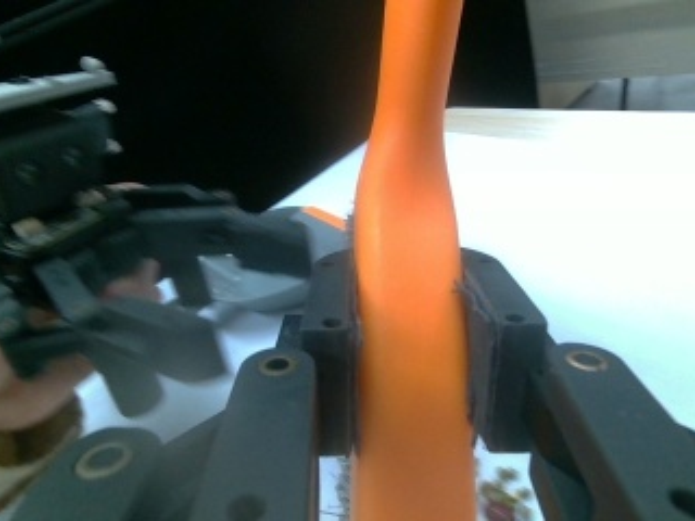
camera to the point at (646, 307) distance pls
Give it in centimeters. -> 25.3
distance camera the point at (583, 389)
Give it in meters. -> 0.061
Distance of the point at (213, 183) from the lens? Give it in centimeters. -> 89.7
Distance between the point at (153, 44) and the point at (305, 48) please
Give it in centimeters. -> 27.2
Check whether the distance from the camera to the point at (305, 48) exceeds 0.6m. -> Yes
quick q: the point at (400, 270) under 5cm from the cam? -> No
